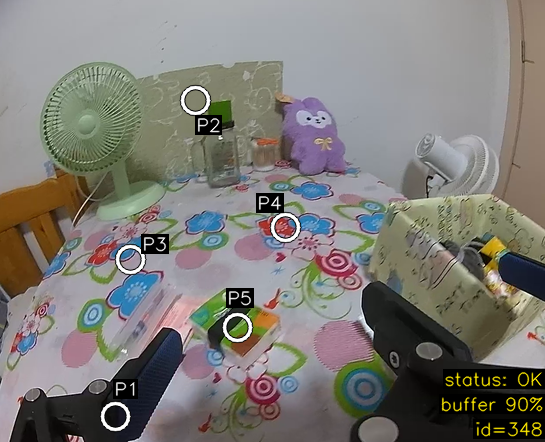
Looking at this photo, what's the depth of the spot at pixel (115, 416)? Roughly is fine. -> The depth is 0.05 m.
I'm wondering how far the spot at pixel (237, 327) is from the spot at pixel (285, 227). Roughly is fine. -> Somewhere around 0.21 m.
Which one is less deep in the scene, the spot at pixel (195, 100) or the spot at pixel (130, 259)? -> The spot at pixel (130, 259).
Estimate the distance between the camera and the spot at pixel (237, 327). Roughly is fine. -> The spot at pixel (237, 327) sits about 0.23 m away.
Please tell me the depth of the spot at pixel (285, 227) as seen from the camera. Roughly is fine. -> 0.42 m.
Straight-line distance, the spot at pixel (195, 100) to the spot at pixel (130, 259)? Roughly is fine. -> Around 0.44 m, point to point.
